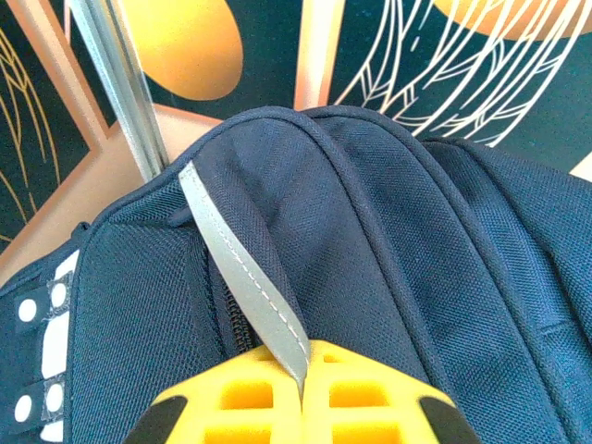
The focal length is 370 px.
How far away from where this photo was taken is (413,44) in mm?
373

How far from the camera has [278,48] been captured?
418 millimetres

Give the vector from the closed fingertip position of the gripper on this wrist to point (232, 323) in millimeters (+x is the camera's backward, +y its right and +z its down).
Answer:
(-6, -18, -7)

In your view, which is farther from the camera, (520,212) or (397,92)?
(397,92)

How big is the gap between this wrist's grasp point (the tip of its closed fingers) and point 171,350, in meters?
0.036

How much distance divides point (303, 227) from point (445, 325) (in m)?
0.053

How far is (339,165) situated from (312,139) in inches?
0.49

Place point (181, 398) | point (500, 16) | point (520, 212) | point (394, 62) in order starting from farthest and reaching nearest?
1. point (394, 62)
2. point (500, 16)
3. point (520, 212)
4. point (181, 398)

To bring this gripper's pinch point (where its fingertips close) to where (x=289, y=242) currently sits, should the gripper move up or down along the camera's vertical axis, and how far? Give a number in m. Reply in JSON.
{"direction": "up", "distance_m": 0.029}

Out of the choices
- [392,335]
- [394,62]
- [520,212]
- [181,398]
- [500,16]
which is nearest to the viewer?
[181,398]

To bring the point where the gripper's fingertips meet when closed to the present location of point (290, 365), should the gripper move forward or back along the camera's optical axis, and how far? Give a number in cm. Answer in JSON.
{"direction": "back", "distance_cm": 2.2}

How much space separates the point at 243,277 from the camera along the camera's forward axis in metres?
0.081

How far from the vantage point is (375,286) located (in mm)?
108

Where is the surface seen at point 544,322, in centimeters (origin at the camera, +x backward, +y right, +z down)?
(-11.8, 8.1, 3.2)

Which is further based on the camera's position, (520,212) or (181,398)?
(520,212)

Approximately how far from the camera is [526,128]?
411 millimetres

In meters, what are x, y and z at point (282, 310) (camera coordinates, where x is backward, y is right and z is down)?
(-0.078, -0.002, 0.018)

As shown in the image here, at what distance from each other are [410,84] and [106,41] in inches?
14.33

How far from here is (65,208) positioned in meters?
0.467

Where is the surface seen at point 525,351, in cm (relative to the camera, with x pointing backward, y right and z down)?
(-10.7, 6.8, 3.7)

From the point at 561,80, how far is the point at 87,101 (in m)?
0.538

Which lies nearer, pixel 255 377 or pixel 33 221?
pixel 255 377

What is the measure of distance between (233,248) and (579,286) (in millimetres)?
110

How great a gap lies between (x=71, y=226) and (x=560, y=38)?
588mm

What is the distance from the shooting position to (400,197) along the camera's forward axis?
0.128 meters

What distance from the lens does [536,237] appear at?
0.123 m

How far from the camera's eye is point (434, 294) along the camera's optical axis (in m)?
0.116
